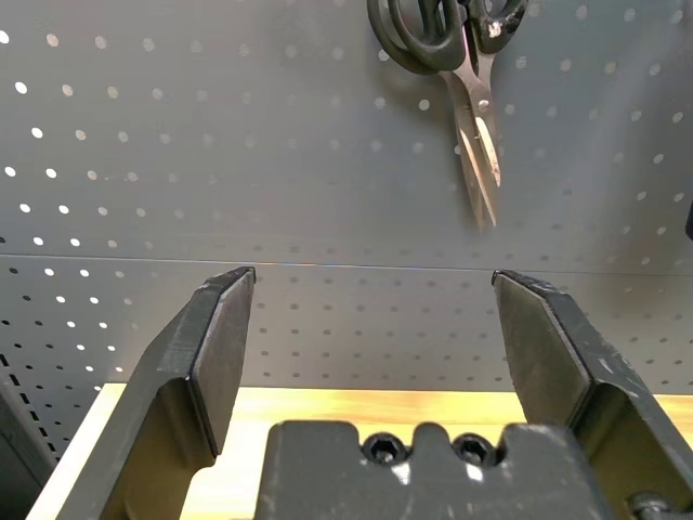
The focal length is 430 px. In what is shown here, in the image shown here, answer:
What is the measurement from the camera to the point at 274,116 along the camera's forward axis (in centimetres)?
23.7

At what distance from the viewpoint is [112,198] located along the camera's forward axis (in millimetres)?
262

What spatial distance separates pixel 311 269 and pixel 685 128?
239 mm

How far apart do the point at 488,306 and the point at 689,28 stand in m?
0.192

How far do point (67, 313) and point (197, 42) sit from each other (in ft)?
0.716

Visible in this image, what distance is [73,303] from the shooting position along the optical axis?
305mm

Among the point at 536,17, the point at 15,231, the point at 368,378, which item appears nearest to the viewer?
the point at 536,17

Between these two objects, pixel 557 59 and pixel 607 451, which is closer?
pixel 607 451

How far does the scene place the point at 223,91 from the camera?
0.751ft

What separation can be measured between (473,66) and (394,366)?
0.752ft

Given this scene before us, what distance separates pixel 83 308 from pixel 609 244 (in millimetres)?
371

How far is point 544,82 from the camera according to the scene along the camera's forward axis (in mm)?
229

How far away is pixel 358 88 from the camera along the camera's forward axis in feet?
0.751

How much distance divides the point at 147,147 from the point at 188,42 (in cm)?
6.4

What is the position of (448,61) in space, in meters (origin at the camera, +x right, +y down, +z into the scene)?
(0.047, -0.089, 0.190)

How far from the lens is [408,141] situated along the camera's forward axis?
245 millimetres

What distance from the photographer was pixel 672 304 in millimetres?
314

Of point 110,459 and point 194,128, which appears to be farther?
point 194,128

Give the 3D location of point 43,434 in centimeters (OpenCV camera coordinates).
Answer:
(-27.5, 16.0, 38.6)

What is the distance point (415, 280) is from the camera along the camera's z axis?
0.976ft

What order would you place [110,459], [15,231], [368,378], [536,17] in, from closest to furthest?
[110,459]
[536,17]
[15,231]
[368,378]

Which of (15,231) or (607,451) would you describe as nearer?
(607,451)

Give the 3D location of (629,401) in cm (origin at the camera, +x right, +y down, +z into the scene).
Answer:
(4.8, 2.4, 7.1)
